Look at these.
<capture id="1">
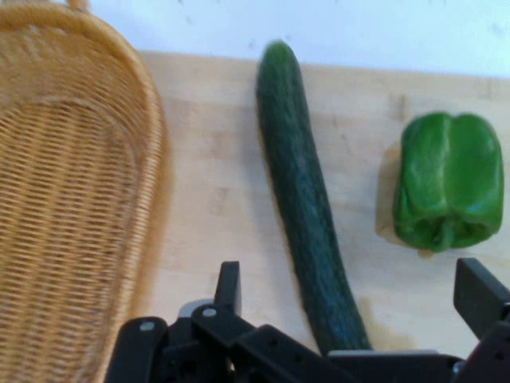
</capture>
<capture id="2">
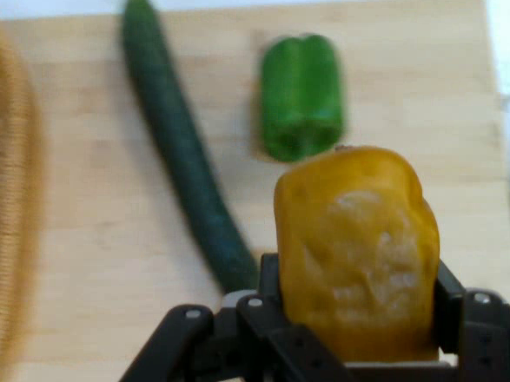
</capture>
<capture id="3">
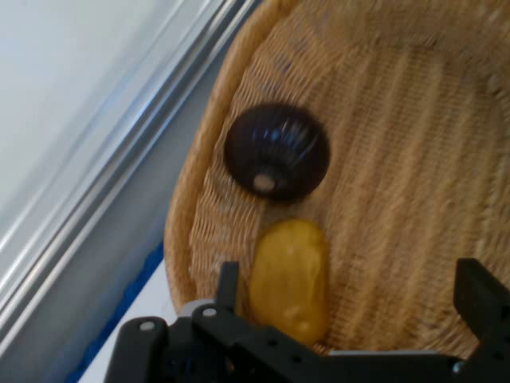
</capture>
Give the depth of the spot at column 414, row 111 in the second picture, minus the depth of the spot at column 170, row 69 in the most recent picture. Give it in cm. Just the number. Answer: -7.2
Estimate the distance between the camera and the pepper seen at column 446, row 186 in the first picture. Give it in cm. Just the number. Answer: 28.9
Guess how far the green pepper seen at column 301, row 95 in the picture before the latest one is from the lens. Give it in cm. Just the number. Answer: 35.3
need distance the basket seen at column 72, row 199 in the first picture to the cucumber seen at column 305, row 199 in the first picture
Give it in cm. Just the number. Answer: 19.1
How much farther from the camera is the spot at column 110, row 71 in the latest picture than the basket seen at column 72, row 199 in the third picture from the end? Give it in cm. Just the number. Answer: 11.7
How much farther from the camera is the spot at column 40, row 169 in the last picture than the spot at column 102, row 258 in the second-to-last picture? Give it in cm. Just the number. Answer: 10.6
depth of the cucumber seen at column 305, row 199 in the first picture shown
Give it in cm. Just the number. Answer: 33.2
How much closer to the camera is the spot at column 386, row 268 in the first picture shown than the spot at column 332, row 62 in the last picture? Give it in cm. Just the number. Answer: 8.4
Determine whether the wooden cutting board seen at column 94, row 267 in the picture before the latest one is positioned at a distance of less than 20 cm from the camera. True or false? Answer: false
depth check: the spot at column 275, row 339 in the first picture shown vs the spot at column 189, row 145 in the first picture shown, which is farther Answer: spot at column 189, row 145 in the first picture shown
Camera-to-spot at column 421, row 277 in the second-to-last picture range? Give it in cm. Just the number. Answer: 14.2
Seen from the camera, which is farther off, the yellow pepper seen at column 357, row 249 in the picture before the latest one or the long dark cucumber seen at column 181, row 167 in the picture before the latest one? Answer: long dark cucumber
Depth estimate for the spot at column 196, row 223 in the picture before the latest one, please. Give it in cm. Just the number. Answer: 36.8
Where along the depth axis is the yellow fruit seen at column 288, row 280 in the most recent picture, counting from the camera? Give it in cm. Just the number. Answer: 33.7
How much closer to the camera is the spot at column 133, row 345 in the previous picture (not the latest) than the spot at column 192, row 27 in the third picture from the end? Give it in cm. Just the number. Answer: 6.5
